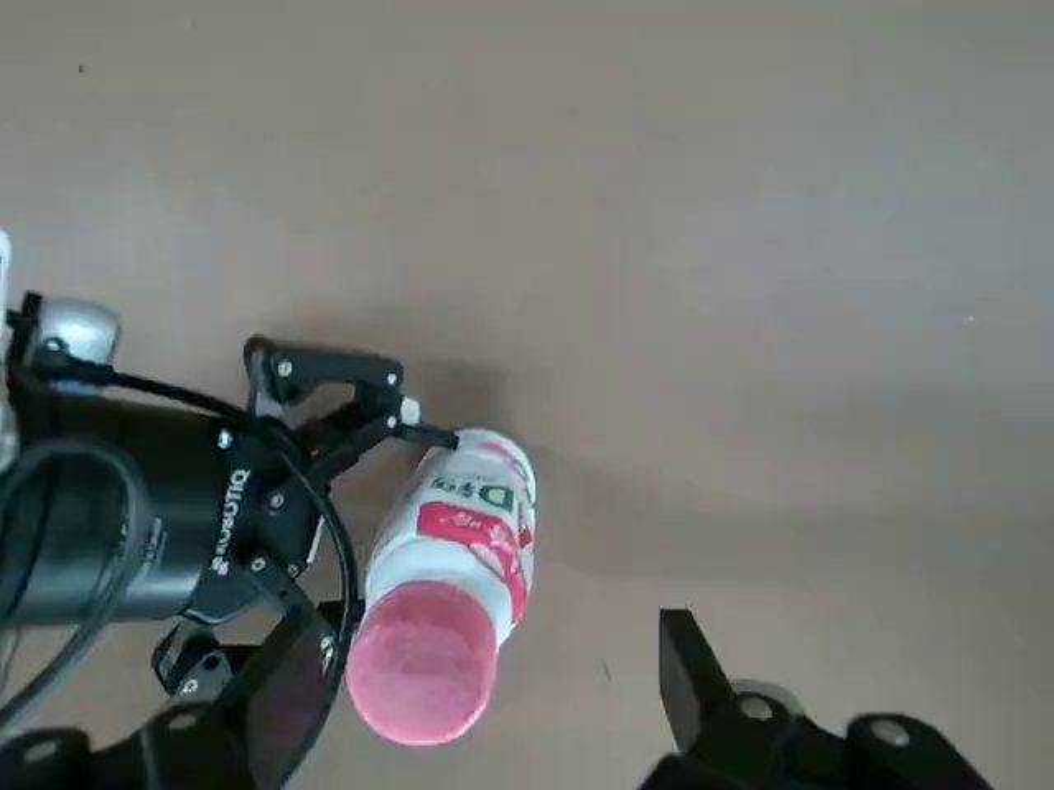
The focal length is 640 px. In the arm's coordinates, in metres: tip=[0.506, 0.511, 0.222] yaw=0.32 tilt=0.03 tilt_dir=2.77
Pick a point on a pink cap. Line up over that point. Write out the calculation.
Pink cap: pixel (424, 659)
Going straight down, the gripper lands at: (513, 517)
Error right in the image ≈ -0.021 m
Error up in the image ≈ -0.018 m
Image right, in the arm's axes = (cos(yaw), sin(yaw)) = (cos(0.32), sin(0.32)) = (0.949, 0.315)
Image up, in the arm's axes = (-sin(yaw), cos(yaw)) = (-0.315, 0.949)
Move = error right × image right + error up × image up = -0.021 × (0.949, 0.315) + (-0.018) × (-0.315, 0.949) = (-0.014, -0.024) m
Target = tip + move = (0.506, 0.511) + (-0.014, -0.024) = (0.492, 0.487) m
Length of the move = √((-0.014)² + (-0.024)²) = 0.028 m
Lined up before moving (within 0.02 m)? 0.028 ≥ 0.02, so no
